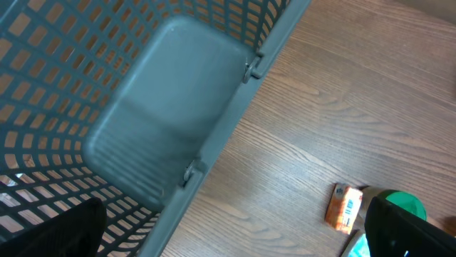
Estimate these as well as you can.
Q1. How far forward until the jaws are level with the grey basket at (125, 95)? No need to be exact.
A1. around 15 in

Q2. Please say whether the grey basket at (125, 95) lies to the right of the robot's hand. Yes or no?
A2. no

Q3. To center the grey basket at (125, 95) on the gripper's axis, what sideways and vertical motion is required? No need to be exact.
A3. left 8 in / down 3 in

